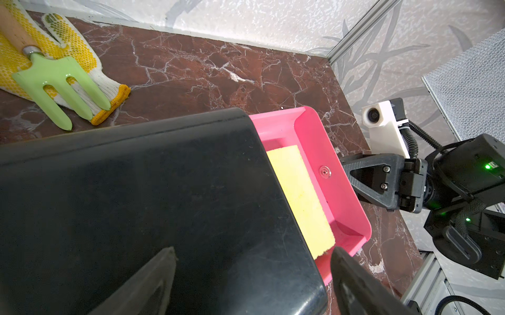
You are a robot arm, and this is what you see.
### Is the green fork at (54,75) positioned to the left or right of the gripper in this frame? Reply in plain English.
In this image, the green fork at (54,75) sits on the gripper's left.

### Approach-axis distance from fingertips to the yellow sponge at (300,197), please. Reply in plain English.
The yellow sponge at (300,197) lies ahead of the gripper tips, along the gripper axis, by 11.8 cm.

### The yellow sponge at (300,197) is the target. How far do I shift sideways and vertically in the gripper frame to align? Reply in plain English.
To line the gripper up with the yellow sponge at (300,197) in its own frame, it should move 6.3 cm to the right and 5.7 cm down.

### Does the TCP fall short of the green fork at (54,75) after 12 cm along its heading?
Yes.

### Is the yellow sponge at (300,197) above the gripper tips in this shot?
Yes.

